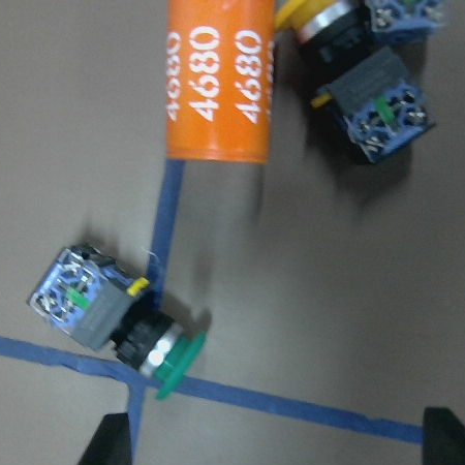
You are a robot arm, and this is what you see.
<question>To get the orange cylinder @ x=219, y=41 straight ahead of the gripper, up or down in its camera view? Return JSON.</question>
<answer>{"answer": "up"}</answer>
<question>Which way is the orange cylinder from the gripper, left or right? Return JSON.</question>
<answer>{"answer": "left"}</answer>
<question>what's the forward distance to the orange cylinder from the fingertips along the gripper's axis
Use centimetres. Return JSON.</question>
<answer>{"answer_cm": 4.5}</answer>
